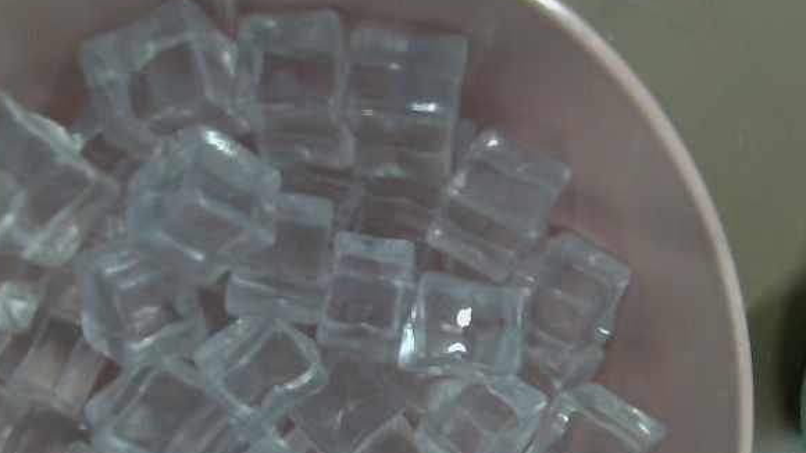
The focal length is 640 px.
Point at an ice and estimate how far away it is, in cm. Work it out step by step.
Pixel: (292, 54)
Edges: (286, 13), (296, 162)
Size in pixels = √((296 − 286)² + (162 − 13)²) = 149 px
Real size ≈ 2.8 cm
Distance from the camera = focal length × real size ÷ size in pixels = 640 × 2.8 ÷ 149 = 12.0 cm
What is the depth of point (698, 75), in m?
0.244
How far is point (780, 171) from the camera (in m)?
0.266
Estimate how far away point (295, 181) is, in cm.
14.0
